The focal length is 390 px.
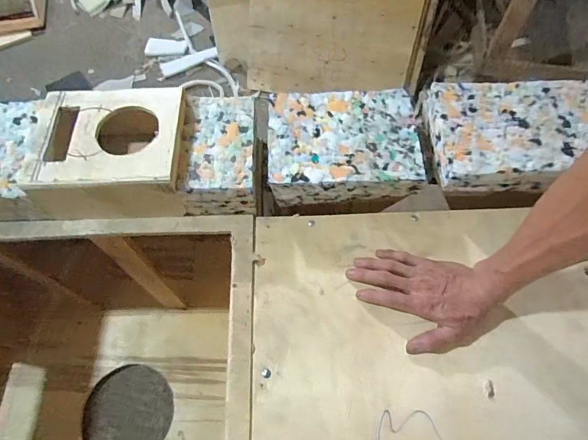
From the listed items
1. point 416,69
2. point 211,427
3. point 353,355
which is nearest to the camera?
point 353,355

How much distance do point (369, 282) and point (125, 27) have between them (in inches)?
63.76

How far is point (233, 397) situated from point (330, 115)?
417mm

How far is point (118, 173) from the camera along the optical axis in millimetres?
514

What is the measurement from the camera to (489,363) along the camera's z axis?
487 mm

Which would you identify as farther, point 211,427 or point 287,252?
point 211,427

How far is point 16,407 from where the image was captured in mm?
890

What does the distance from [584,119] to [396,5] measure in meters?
0.73

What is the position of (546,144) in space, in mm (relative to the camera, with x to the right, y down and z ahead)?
(355, -106, 544)

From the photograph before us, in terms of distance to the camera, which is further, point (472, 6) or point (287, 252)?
point (472, 6)

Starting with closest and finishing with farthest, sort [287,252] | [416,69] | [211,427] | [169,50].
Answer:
[287,252]
[211,427]
[416,69]
[169,50]

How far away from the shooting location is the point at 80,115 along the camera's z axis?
561mm

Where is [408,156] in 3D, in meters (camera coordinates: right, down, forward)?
(0.162, -0.090, 0.549)

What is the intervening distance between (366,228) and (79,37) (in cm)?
157.9

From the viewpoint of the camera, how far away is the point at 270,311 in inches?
20.90

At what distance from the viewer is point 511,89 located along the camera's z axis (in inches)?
23.41

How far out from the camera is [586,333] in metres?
0.51

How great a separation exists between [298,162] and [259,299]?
0.660ft

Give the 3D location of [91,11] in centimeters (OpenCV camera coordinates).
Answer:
(-85.8, -88.5, 164.5)

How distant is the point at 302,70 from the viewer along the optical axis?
4.286 feet

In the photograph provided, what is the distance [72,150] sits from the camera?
1.753 ft

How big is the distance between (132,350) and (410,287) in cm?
73.0

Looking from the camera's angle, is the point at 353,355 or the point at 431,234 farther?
the point at 431,234
